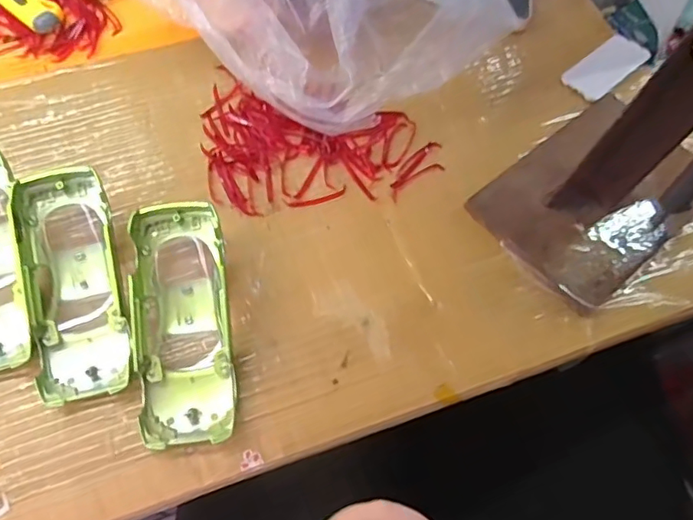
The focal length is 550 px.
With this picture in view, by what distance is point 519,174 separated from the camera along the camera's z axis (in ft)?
1.272

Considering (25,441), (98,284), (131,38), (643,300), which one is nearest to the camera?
(25,441)

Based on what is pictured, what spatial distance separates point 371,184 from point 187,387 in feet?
0.591

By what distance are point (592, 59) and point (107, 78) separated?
0.374 metres

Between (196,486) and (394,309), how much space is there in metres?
0.152

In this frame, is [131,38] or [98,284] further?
[131,38]

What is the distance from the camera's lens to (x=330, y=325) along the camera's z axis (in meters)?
0.333

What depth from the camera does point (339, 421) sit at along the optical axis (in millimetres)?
314

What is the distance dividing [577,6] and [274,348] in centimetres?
37.5

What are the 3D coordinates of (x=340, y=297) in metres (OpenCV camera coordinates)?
(-0.005, 0.023, 0.341)

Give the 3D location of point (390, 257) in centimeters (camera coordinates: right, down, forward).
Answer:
(2.7, -0.2, 36.0)

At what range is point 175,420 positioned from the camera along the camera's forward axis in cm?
29.6

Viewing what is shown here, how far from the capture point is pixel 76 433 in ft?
0.942

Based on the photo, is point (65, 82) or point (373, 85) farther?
point (65, 82)

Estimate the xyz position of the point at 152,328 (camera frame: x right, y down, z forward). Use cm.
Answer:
(-11.5, 4.1, 31.2)

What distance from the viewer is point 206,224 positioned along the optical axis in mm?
323

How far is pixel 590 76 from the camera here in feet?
1.445

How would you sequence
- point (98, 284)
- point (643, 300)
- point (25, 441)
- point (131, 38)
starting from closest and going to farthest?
point (25, 441) → point (98, 284) → point (643, 300) → point (131, 38)

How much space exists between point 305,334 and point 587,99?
0.284 meters

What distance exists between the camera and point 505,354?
341 mm

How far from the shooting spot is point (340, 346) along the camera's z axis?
328 mm

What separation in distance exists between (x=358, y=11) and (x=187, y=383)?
236 millimetres

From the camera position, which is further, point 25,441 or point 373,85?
point 373,85
